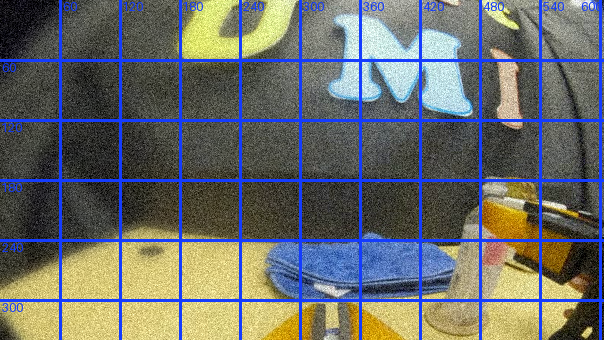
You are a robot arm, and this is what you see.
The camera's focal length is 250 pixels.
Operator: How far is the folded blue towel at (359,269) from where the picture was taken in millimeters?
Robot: 346
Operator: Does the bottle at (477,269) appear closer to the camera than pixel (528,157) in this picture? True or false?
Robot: true
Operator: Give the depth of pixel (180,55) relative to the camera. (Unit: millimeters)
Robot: 529
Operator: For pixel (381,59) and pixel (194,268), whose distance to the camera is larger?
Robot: pixel (381,59)
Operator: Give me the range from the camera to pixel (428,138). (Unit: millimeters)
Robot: 538
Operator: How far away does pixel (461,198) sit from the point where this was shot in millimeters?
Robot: 538
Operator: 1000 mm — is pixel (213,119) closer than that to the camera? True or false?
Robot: true
